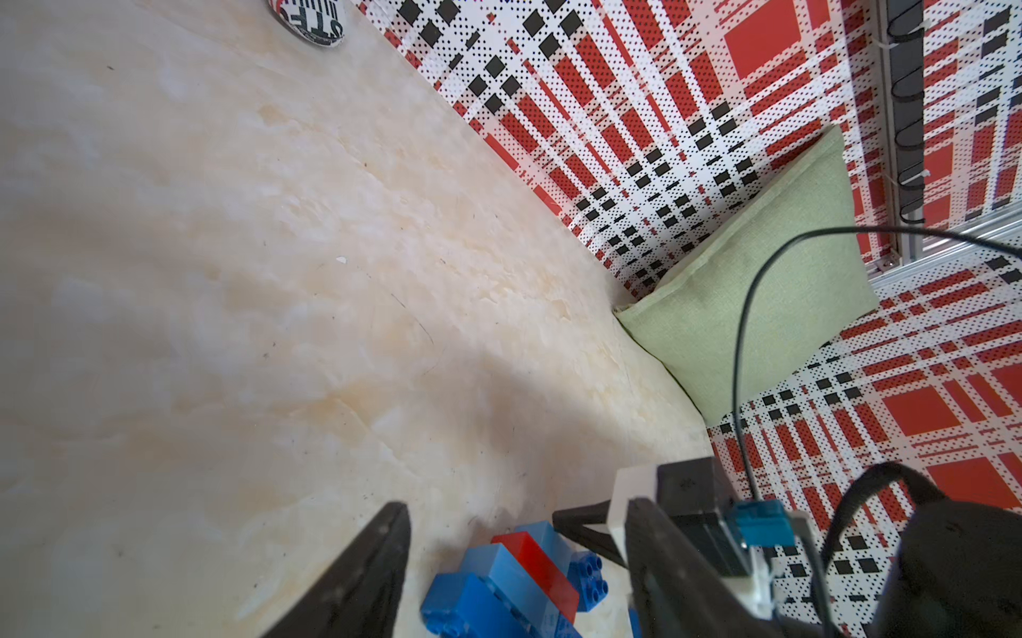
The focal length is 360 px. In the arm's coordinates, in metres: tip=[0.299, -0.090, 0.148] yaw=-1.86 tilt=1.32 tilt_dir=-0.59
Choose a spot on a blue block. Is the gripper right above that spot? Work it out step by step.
Blue block: at (520, 579)
Spot straight below the gripper: (294, 574)
Gap right in the image ~ 0.119 m
Gap up in the image ~ 0.005 m
Image right, in the arm's axes = (cos(yaw), sin(yaw)) = (cos(-1.86), sin(-1.86)) = (-0.285, -0.958)
Image up, in the arm's axes = (-sin(yaw), cos(yaw)) = (0.958, -0.285)
Move = gap right * image right + gap up * image up = 0.119 * (-0.285, -0.958) + 0.005 * (0.958, -0.285) = (-0.029, -0.115) m
New position = tip + move = (0.299, -0.090) + (-0.029, -0.115) = (0.270, -0.205) m
Distance to move = sqrt((-0.029)**2 + (-0.115)**2) = 0.119 m
Lined up (within 0.02 m)? 0.119 >= 0.02, so no
